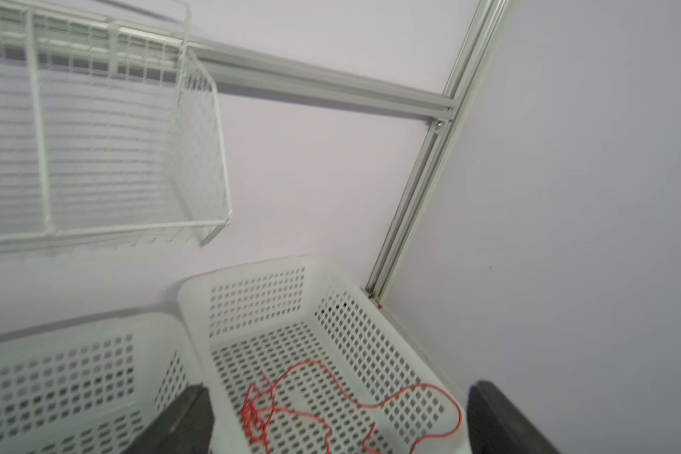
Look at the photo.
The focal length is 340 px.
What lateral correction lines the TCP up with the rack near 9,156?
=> 11.2 inches to the left
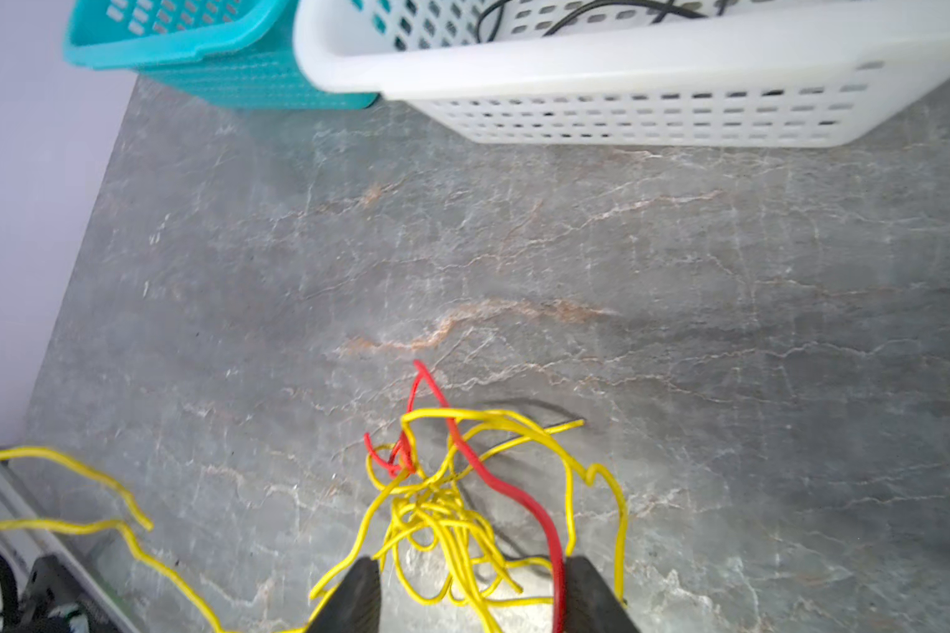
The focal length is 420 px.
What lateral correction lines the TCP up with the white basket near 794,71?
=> 3.1 inches to the right
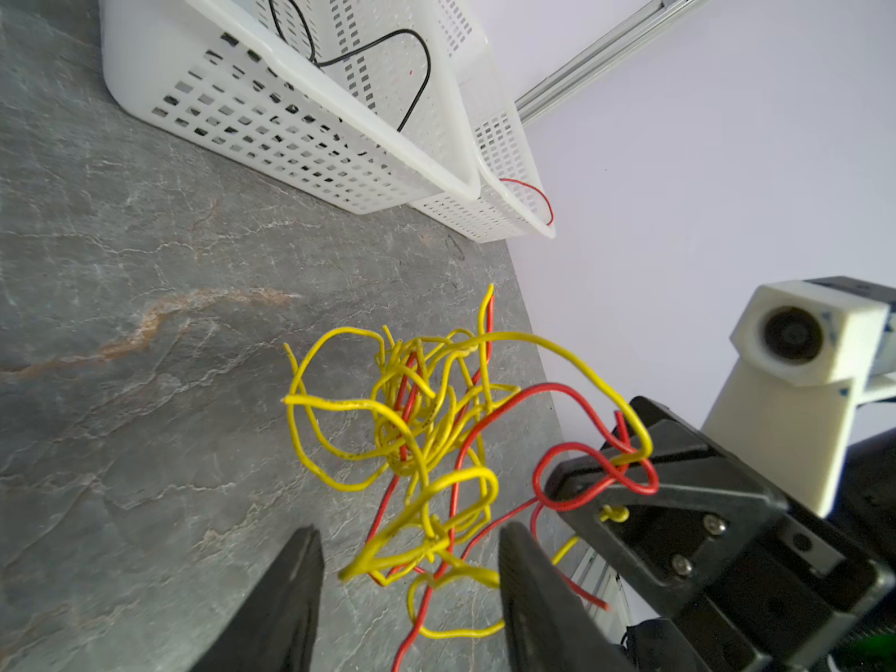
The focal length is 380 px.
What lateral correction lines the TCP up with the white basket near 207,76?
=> 3.4 inches to the left
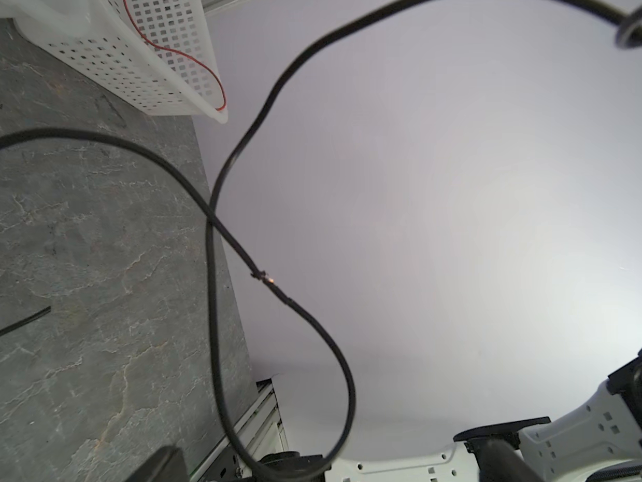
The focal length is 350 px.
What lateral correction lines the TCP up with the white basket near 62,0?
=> 6.9 inches to the left
